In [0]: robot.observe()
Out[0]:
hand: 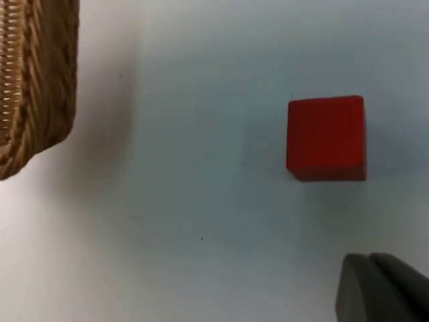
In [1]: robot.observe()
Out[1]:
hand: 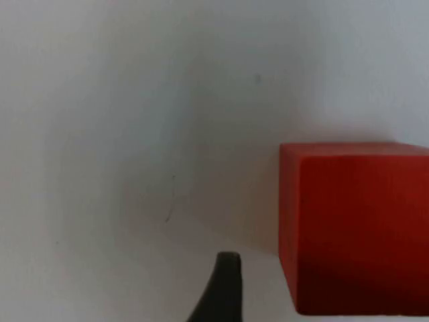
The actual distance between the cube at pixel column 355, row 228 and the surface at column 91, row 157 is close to 11.5 cm.
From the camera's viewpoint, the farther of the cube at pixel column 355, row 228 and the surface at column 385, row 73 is the surface at column 385, row 73.
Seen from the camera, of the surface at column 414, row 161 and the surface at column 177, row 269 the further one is the surface at column 177, row 269.
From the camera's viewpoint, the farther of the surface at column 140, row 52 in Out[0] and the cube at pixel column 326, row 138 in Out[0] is the surface at column 140, row 52 in Out[0].
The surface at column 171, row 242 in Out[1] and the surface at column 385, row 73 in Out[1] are 11.6 cm apart.
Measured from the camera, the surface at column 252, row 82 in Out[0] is 37.0 cm away.
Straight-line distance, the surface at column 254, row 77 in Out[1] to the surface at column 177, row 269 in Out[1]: 9.0 cm.
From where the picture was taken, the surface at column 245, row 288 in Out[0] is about 32.2 cm away.
